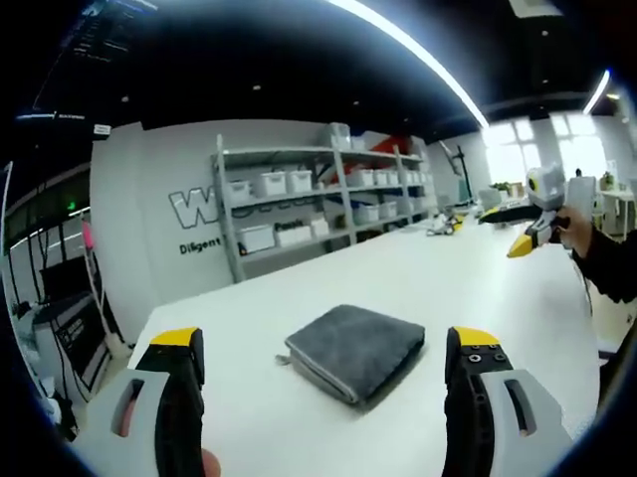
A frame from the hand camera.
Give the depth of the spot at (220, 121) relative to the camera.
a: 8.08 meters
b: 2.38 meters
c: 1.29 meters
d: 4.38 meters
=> b: 2.38 meters
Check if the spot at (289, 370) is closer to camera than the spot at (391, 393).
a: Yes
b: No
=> b: No
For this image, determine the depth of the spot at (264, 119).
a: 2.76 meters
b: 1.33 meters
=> a: 2.76 meters
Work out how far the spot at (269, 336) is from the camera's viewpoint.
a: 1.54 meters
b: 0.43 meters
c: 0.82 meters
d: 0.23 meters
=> b: 0.43 meters
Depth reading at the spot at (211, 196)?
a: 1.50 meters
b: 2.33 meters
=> b: 2.33 meters
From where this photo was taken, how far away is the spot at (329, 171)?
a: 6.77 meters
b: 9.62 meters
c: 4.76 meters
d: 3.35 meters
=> d: 3.35 meters
